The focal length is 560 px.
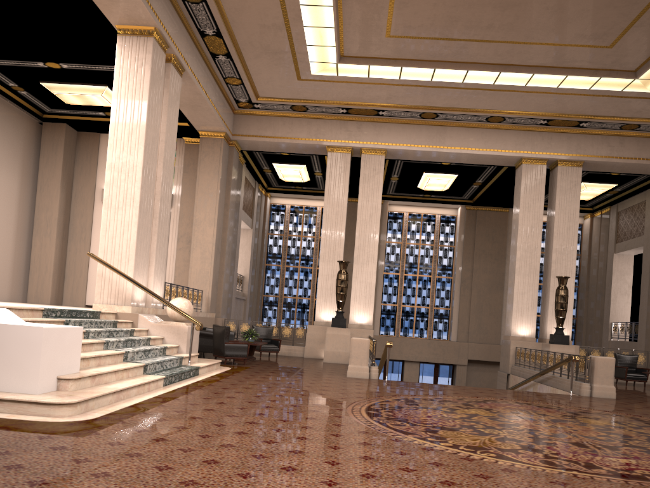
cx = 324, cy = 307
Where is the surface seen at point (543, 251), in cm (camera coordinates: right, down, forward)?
(926, -238, 2367)

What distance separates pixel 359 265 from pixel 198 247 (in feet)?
15.5

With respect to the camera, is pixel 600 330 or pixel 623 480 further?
pixel 600 330

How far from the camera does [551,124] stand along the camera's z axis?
52.8 ft

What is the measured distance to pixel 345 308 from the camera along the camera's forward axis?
23.4m

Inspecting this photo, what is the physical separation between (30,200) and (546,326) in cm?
1570

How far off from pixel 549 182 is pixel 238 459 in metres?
15.8

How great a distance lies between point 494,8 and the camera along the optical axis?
10.9 m

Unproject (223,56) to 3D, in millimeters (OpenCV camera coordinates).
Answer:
(-2421, -6022, 13375)

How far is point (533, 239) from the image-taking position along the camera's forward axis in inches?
648

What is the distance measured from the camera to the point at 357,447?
192 inches

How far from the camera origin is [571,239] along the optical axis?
16396 mm

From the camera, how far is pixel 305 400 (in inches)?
296

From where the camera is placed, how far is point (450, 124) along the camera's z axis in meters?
16.5

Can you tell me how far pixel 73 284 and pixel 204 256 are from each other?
4.37 meters

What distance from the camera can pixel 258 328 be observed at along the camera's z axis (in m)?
15.6

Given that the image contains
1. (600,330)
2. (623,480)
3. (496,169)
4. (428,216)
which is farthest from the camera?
(428,216)

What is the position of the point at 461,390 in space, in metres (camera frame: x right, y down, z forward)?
(2.55, 1.53, 10.42)

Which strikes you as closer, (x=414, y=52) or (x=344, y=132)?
(x=414, y=52)

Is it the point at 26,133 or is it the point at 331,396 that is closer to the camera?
the point at 331,396

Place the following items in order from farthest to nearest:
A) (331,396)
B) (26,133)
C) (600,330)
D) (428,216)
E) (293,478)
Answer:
(428,216) > (600,330) > (26,133) > (331,396) > (293,478)

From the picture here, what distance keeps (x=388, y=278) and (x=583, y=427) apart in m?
17.2

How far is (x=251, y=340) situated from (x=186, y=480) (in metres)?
10.2
